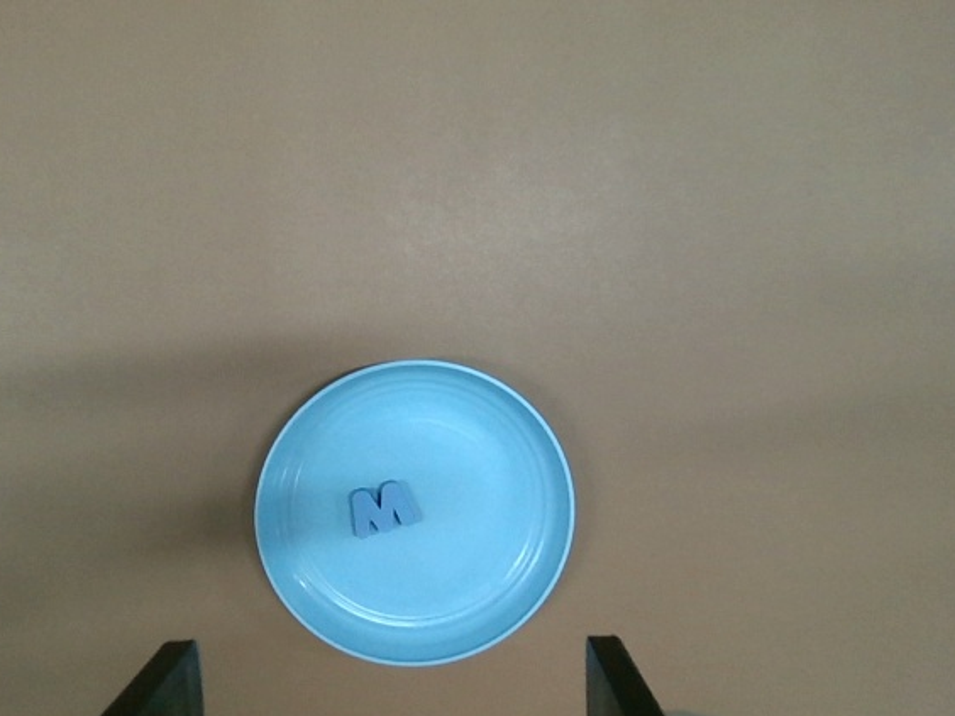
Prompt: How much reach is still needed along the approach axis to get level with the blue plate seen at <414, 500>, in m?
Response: 0.255

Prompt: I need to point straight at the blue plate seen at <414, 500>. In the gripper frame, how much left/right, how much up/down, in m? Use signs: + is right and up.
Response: (-0.003, -0.028)

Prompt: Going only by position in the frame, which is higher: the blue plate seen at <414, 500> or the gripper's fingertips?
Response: the blue plate seen at <414, 500>

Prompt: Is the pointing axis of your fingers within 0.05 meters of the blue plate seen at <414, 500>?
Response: yes

